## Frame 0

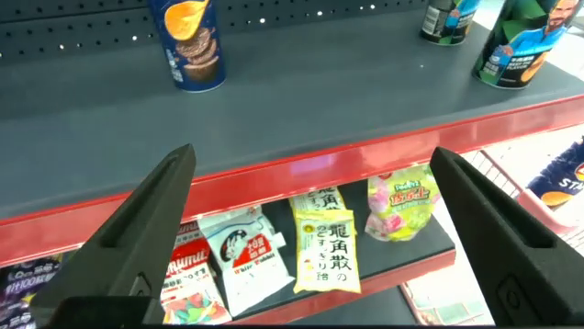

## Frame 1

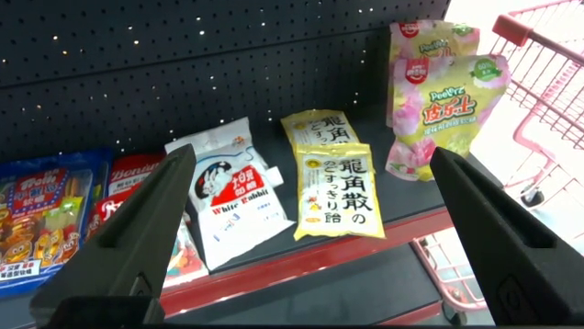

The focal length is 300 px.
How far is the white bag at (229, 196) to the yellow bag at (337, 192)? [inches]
6.6
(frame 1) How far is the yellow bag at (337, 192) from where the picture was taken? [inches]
18.8
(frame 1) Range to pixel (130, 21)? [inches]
17.0
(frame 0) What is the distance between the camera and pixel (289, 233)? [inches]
26.9
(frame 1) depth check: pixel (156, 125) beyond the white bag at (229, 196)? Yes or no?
Yes.
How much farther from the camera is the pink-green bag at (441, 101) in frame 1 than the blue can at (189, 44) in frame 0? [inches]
4.6
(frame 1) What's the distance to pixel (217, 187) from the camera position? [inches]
18.1
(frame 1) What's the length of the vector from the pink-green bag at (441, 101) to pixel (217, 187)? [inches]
14.1
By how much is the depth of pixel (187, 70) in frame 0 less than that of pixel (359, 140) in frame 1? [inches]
9.6
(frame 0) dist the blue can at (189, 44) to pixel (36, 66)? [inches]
10.5
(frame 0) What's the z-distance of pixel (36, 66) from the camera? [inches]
16.8
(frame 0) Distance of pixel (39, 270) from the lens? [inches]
24.3
